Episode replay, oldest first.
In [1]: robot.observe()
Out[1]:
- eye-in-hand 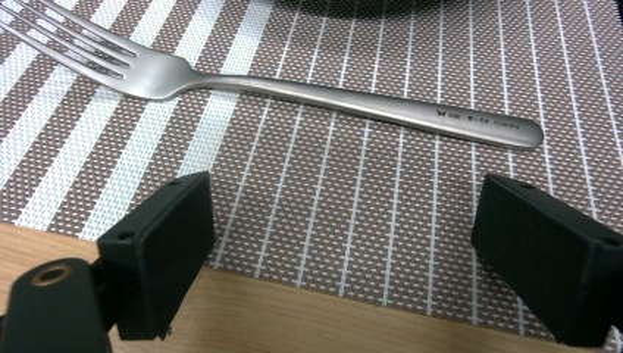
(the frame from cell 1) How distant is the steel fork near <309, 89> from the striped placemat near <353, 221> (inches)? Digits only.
2.0
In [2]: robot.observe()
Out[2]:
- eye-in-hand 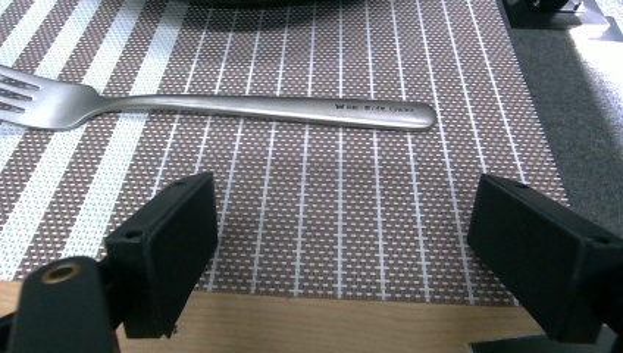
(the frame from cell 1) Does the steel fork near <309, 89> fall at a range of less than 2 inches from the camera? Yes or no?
no
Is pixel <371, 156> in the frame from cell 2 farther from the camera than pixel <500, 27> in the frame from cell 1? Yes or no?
no
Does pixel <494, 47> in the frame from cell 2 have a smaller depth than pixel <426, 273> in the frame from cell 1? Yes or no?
no
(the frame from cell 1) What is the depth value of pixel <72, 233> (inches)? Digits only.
4.0
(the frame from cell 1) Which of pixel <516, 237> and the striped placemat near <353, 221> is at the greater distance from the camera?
striped placemat near <353, 221>
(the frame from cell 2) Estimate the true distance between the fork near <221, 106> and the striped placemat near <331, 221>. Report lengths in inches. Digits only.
2.4
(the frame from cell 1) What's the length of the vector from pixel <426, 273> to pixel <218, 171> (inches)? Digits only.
2.9
